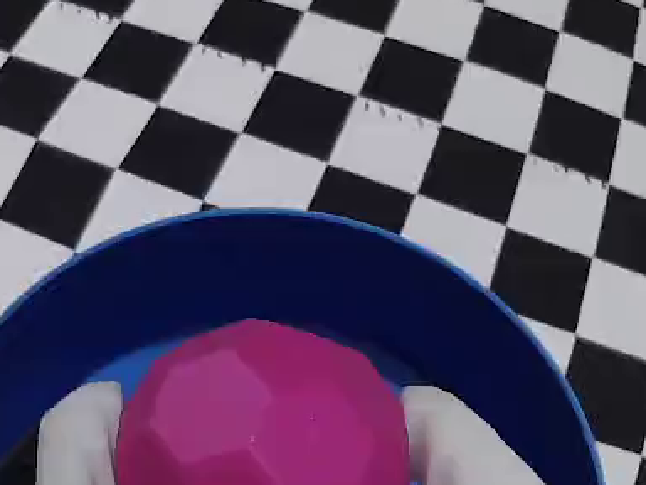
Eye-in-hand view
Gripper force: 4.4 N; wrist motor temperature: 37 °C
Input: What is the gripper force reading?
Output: The gripper force reading is 4.4 N.
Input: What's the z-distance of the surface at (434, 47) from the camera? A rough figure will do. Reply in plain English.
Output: The surface at (434, 47) appears at a camera distance of 21 centimeters.
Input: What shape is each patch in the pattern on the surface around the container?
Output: Square
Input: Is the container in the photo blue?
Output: Yes, it is blue.
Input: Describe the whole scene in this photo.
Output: Two pale gripper fingers are on either side of a pink, faceted, ball-like object. The object is at a round blue container with a raised rim. The container rests on a surface with a black and white checkered pattern.
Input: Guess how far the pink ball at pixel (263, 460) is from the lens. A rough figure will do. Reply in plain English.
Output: The scene depth at the pink ball at pixel (263, 460) is 10 centimeters.
